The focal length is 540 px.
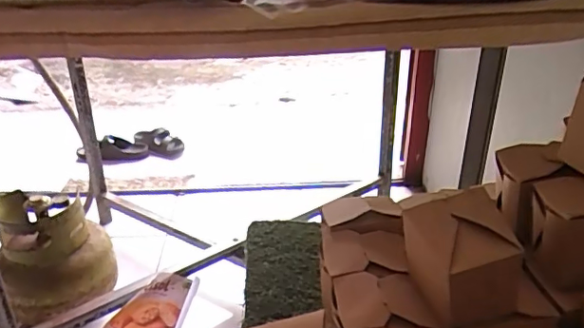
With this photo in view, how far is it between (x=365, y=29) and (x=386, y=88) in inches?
33.25

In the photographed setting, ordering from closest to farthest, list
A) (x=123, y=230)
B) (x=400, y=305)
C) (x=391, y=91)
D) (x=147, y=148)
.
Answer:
1. (x=400, y=305)
2. (x=391, y=91)
3. (x=123, y=230)
4. (x=147, y=148)

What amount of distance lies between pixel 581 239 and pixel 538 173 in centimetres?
9.5

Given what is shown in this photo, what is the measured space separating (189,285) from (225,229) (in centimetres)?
58.6

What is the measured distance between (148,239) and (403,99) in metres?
0.829

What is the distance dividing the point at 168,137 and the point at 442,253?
2066 millimetres

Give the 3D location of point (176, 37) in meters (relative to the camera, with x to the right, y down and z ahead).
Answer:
(-0.142, -0.153, 0.652)

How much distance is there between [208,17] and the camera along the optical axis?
2.094ft

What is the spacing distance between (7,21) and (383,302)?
1.852ft

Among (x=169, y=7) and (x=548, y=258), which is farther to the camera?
(x=169, y=7)

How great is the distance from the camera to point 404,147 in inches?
68.18

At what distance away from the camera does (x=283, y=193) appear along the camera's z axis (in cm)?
171.8

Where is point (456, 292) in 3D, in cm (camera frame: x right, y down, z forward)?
(13.7, 10.8, 45.4)

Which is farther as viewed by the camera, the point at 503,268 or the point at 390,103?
the point at 390,103

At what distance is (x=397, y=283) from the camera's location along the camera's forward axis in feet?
1.737

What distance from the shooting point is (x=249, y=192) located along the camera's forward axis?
1.715m

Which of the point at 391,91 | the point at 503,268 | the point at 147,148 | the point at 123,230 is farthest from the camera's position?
the point at 147,148

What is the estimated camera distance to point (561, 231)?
0.503 m

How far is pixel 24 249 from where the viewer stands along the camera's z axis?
1122mm

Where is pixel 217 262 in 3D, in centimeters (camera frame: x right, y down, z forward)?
(-18.0, 23.9, 128.0)

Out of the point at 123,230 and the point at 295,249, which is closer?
the point at 295,249

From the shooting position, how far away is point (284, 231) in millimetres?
791

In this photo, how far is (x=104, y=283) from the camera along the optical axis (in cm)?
121.2
